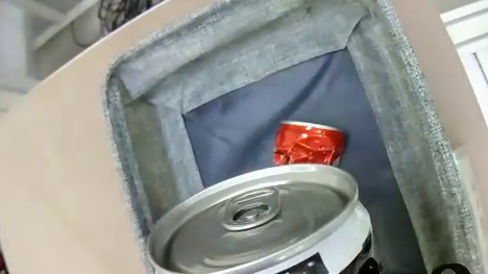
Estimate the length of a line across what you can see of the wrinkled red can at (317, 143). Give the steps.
Real size ≈ 5.3 cm
Opposite edges: (274, 143), (346, 143)
Size in pixels = 346 − 274 = 72 px
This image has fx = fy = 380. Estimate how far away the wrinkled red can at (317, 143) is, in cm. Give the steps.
Depth = focal length × real size / size in pixels = 380 × 5.3 / 72 = 28.0 cm
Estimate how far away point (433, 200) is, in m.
0.283
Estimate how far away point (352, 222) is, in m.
0.107
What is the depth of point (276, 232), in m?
0.108
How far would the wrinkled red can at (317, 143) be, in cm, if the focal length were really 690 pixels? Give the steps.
Depth = focal length × real size / size in pixels = 690 × 5.3 / 72 = 50.8 cm
